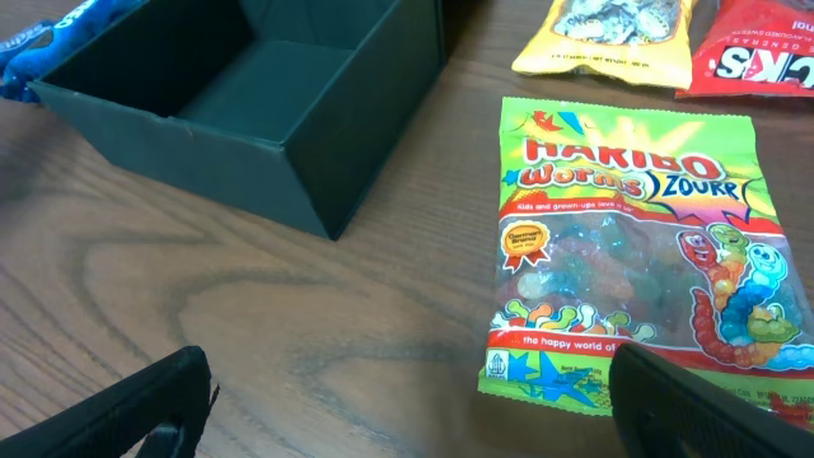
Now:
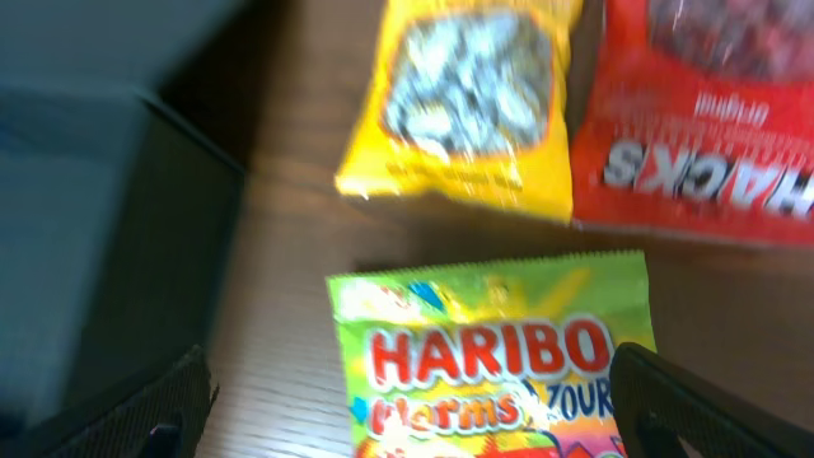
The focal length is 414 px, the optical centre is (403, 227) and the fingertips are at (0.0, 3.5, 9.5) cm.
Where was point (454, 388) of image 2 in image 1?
[591, 164]
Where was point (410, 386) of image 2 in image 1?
[555, 158]
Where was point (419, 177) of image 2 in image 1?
[574, 60]
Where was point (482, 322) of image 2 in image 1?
[613, 145]
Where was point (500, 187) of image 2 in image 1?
[635, 67]
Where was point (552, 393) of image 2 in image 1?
[671, 179]
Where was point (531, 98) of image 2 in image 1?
[662, 18]
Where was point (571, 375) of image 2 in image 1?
[687, 176]
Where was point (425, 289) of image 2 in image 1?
[570, 116]
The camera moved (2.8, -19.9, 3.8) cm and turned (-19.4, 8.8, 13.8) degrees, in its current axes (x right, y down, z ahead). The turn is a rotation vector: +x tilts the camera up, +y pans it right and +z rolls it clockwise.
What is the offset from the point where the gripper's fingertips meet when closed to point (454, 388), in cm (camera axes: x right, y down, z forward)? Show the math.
Match in image 1: (591, 164)
Lens distortion: small
With the camera's turn undone = (591, 164) rotated by (19.4, -8.8, -13.8) degrees = (499, -25)
Disparity in y = -25 - 388 = -413 px
Pixels from centre = -25 - 227 = -252 px
Depth = (focal length * move down - pixels from centre * move ahead) / disparity = (414 * (-19.9) - (-252) * 3.8) / (-413) = (-8238.6 - (-957.6)) / (-413) = -7281 / (-413) = 17.6 cm
Right of the camera = (x - centre x) * depth / focal length = (454 - 403) * 17.6 / 414 = 2.2 cm
Down from the camera = (y - centre y) * depth / focal length = (388 - 227) * 17.6 / 414 = 6.8 cm
Offset = (right, down, depth) - fingertips = (2.2, 6.8, 17.6) - (0.0, 3.5, 9.5) = (2.2, 3.3, 8.1) cm
If I closed now, would that point be between the fingertips? no
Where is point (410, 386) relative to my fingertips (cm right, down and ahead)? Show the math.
Match in image 1: (555, 158)
Lens distortion: small
With the camera's turn undone = (555, 158) rotated by (19.4, -8.8, -13.8) degrees = (461, -25)
Disparity in y = -25 - 386 = -411 px
Pixels from centre = -25 - 227 = -252 px
Depth = (focal length * move down - pixels from centre * move ahead) / disparity = (414 * (-19.9) - (-252) * 3.8) / (-411) = (-8238.6 - (-957.6)) / (-411) = -7281 / (-411) = 17.7 cm
Right of the camera = (x - centre x) * depth / focal length = (410 - 403) * 17.7 / 414 = 0.3 cm
Down from the camera = (y - centre y) * depth / focal length = (386 - 227) * 17.7 / 414 = 6.8 cm
Offset = (right, down, depth) - fingertips = (0.3, 6.8, 17.7) - (0.0, 3.5, 9.5) = (0.3, 3.3, 8.2) cm
If I closed now, would that point be between the fingertips? no
